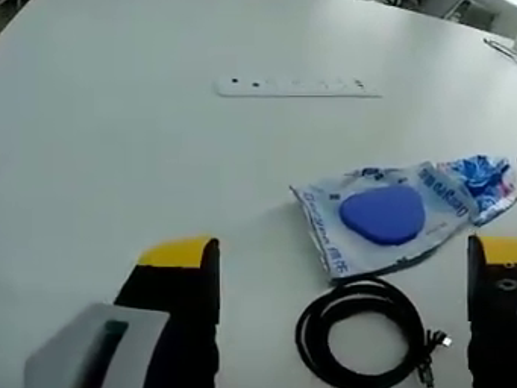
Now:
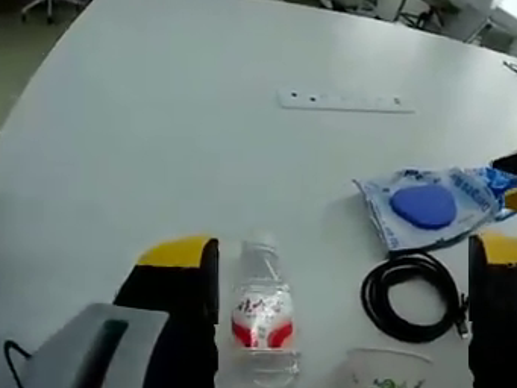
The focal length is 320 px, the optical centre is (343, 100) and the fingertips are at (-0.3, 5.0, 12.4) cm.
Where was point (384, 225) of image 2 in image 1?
[328, 244]
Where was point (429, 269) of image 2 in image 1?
[383, 300]
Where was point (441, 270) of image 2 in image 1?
[400, 300]
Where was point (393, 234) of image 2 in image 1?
[340, 255]
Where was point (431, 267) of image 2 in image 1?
[385, 298]
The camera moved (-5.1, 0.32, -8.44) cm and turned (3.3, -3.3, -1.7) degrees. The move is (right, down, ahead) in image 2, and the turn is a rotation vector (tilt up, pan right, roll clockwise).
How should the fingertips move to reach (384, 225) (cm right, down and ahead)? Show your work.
In image 1: (328, 244)
Lens distortion: too large to triangulate
Depth by eye: about 35.6 cm
Right of the camera: about 4.8 cm
Down from the camera: about 14.8 cm
From the fingertips = (right, down, depth) - fingertips = (4.8, 14.8, 35.6) - (-0.3, 5.0, 12.4) = (5.1, 9.8, 23.2) cm
Between the fingers? no
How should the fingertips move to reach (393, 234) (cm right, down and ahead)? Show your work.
In image 1: (340, 255)
Lens distortion: noticeable, but triangulation still works here
Without the rotation = (340, 255) rotated by (-3.3, 3.3, 1.7) degrees = (354, 279)
Parallax in y = 279 - 234 = 45 px
Pixels from centre = 279 - 100 = 179 px
Depth = (focal length * move down - pixels from centre * move ahead) / parallax = (320 * 0.32 - 179 * (-8.44)) / 45 = (102.4 - (-1510.76)) / 45 = 1613.16 / 45 = 35.8 cm
Right of the camera: about 6.0 cm
Down from the camera: about 16.1 cm
From the fingertips = (right, down, depth) - fingertips = (6.0, 16.1, 35.8) - (-0.3, 5.0, 12.4) = (6.3, 11.1, 23.4) cm
Between the fingers? no
